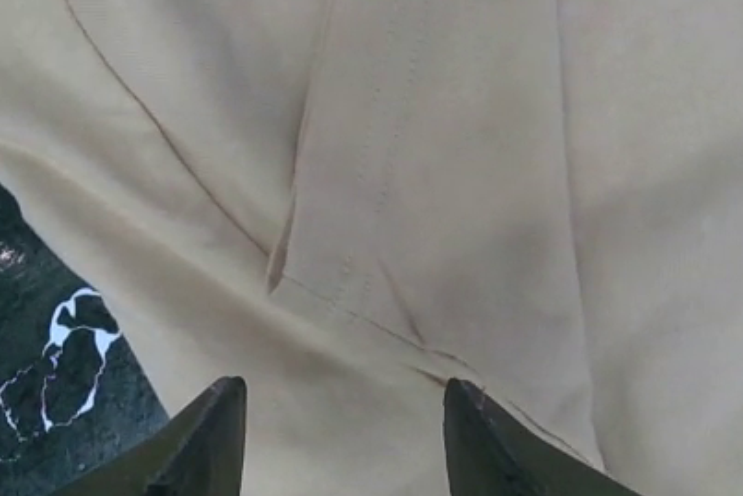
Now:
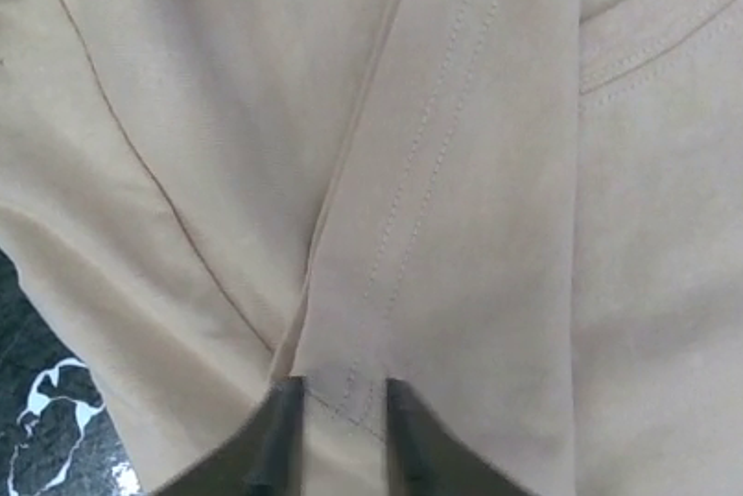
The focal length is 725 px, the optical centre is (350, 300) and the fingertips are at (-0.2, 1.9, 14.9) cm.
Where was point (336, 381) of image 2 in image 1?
[331, 276]
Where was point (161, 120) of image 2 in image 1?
[135, 39]
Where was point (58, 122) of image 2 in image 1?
[39, 54]
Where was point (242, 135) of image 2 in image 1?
[216, 45]
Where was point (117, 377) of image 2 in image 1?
[125, 297]
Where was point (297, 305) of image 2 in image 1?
[287, 207]
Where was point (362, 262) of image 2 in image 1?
[347, 160]
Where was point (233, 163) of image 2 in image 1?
[209, 72]
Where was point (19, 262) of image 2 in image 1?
[20, 197]
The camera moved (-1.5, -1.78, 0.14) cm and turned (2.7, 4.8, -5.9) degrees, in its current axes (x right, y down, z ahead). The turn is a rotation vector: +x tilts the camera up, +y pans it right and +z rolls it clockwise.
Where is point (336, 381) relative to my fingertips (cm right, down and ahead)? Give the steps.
Same point in image 1: (331, 276)
Lens distortion: small
With the camera's turn undone = (331, 276) rotated by (-2.7, -4.8, 5.9) degrees = (271, 305)
Parallax in y = 305 − 381 = -76 px
Pixels from centre = 305 − 300 = 5 px
Depth = (focal length × move down − pixels from centre × move ahead) / parallax = (725 × (-1.78) − 5 × 0.14) / (-76) = (-1290.5 − 0.7) / (-76) = -1291.2 / (-76) = 17.0 cm
Right of the camera = (x − centre x) × depth / focal length = (336 − 350) × 17.0 / 725 = -0.3 cm
Down from the camera = (y − centre y) × depth / focal length = (381 − 300) × 17.0 / 725 = 1.9 cm
Offset = (right, down, depth) − fingertips = (-0.3, 1.9, 17.0) − (-0.2, 1.9, 14.9) = (-0.1, 0.0, 2.1) cm
Between the fingers? maybe
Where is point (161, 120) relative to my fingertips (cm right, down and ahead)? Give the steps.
Same point in image 1: (135, 39)
Lens distortion: small
With the camera's turn undone = (135, 39) rotated by (-2.7, -4.8, 5.9) degrees = (98, 47)
Parallax in y = 47 − 120 = -73 px
Pixels from centre = 47 − 300 = -253 px
Depth = (focal length × move down − pixels from centre × move ahead) / parallax = (725 × (-1.78) − (-253) × 0.14) / (-73) = (-1290.5 − (-35.42)) / (-73) = -1255.08 / (-73) = 17.2 cm
Right of the camera = (x − centre x) × depth / focal length = (161 − 350) × 17.2 / 725 = -4.5 cm
Down from the camera = (y − centre y) × depth / focal length = (120 − 300) × 17.2 / 725 = -4.3 cm
Offset = (right, down, depth) − fingertips = (-4.5, -4.3, 17.2) − (-0.2, 1.9, 14.9) = (-4.3, -6.2, 2.3) cm
Between the fingers? no
